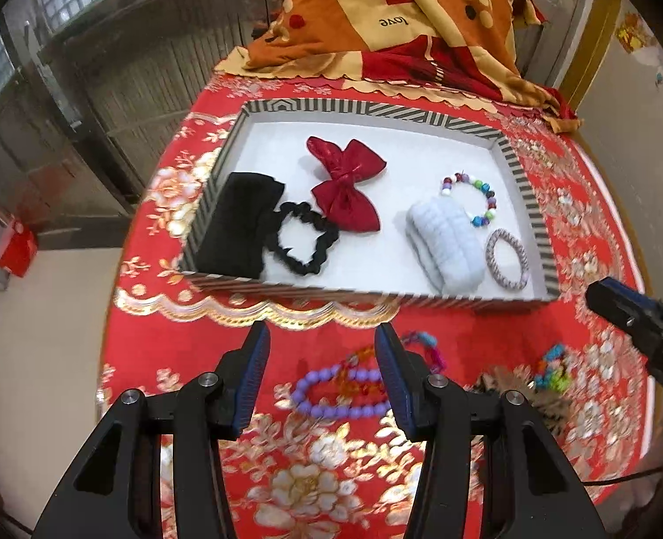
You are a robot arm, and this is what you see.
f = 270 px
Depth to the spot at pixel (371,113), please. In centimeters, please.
28.1 centimeters.
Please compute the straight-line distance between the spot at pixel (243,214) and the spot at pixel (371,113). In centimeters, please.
19.8 centimeters.
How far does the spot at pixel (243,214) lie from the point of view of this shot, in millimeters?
208 millimeters.
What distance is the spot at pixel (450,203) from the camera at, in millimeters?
207 millimeters.
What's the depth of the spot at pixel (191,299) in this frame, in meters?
0.211 meters.
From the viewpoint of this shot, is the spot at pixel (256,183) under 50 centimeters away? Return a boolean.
True
